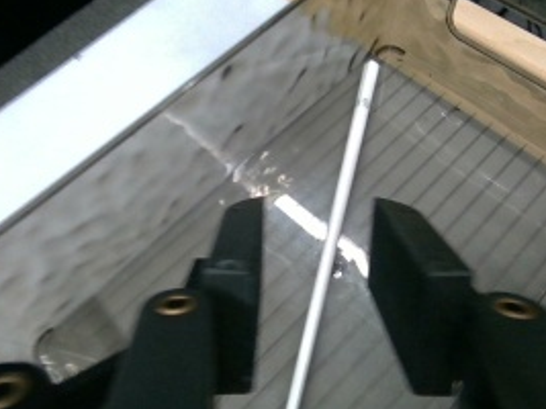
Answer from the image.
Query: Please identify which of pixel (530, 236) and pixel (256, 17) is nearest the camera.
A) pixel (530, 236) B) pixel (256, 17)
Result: A
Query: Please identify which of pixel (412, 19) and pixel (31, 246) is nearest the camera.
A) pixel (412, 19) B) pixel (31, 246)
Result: B
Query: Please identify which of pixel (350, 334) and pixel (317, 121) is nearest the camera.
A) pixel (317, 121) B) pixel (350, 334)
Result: B
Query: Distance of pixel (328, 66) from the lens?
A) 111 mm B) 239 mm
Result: B
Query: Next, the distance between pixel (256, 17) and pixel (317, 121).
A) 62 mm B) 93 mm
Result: B
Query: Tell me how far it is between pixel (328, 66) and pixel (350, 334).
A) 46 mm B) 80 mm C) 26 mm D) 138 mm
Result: D
